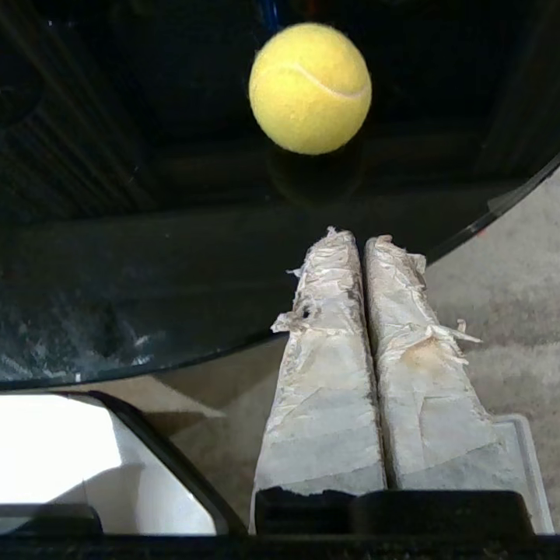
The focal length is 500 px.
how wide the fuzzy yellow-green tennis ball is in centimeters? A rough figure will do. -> 6 centimeters.
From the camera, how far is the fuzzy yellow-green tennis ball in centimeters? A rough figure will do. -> 24 centimeters.
